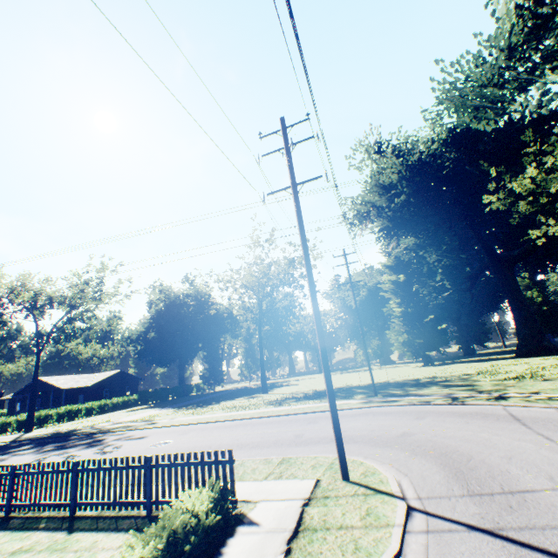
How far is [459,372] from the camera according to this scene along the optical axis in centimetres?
2941

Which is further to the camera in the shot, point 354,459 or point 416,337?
point 416,337

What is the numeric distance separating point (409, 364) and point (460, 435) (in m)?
57.6

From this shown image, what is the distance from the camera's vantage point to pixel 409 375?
3441 centimetres

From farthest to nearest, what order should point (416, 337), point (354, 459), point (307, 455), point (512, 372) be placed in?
point (416, 337)
point (512, 372)
point (307, 455)
point (354, 459)

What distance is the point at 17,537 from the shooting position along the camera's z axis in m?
6.74

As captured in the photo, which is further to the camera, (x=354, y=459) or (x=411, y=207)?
(x=411, y=207)

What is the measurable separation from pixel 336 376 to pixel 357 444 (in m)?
46.6

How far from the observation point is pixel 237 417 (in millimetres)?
19844

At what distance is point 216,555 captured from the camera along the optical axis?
4.83m

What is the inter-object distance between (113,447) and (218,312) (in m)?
48.6

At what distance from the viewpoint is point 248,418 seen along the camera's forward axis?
62.6 feet

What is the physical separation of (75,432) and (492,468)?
3025cm

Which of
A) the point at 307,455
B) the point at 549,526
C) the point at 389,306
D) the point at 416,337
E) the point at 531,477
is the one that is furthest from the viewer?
the point at 389,306

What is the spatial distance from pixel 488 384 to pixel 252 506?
20172mm

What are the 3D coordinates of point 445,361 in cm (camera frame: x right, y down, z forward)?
(3111, 1543, 5225)

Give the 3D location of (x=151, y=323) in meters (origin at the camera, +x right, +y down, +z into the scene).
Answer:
(-23.46, 8.09, 51.25)

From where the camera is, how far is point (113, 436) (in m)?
19.8

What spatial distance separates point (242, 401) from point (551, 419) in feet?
88.3

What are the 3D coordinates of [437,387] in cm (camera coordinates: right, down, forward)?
(1204, 826, 2122)

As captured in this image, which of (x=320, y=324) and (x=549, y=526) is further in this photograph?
(x=320, y=324)

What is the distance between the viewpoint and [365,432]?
38.1ft

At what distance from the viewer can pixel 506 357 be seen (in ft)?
132
